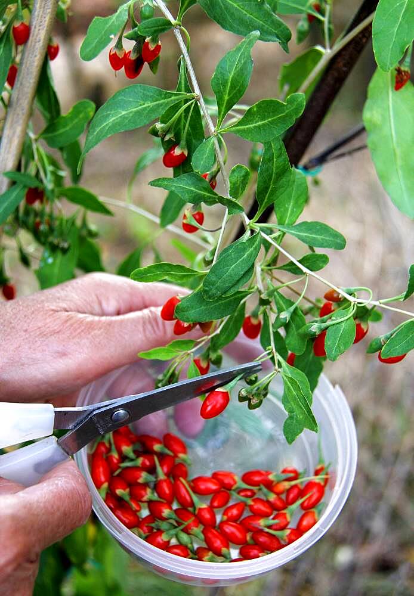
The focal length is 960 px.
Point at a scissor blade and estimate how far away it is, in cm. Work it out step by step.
Position in the image: (148, 405)
Opposite edges: (59, 439), (258, 362)
Size in the image = sqrt((258 - 59)**2 + (439 - 362)**2) = 213 px
True size ~ 8.5 cm
Depth = focal length * true size / size in the image = 960 * 8.5 / 213 = 38.3 cm
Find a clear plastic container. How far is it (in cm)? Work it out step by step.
Position in the image: (238, 456)
Opposite edges: (87, 482), (355, 446)
Size in the image = sqrt((355 - 87)**2 + (482 - 446)**2) = 270 px
True size ~ 12.7 cm
Depth = focal length * true size / size in the image = 960 * 12.7 / 270 = 45.2 cm
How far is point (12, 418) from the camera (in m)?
0.369
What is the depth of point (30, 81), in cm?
38.3
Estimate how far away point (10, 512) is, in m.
0.350
